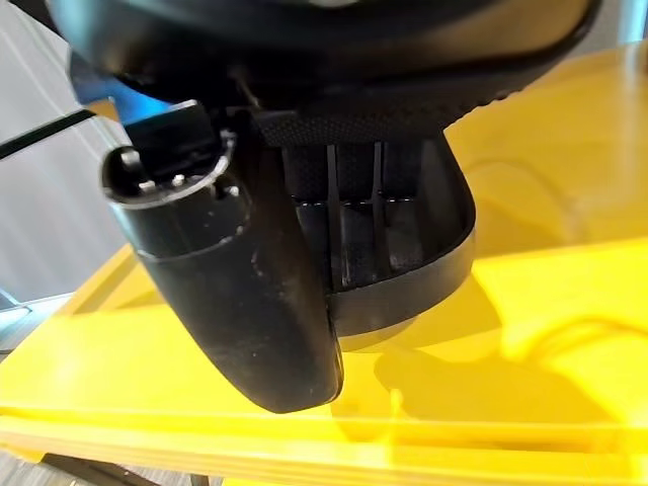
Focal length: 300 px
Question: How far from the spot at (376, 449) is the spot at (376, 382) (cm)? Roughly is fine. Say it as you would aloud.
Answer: three centimetres

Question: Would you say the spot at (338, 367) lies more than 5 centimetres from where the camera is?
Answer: yes

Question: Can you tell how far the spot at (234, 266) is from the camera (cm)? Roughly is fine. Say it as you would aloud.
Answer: six centimetres

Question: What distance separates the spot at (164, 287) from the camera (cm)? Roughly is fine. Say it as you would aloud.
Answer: seven centimetres

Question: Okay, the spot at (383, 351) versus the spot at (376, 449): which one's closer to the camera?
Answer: the spot at (376, 449)

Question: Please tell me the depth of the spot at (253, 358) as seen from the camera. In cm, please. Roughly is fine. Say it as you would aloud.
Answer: seven centimetres

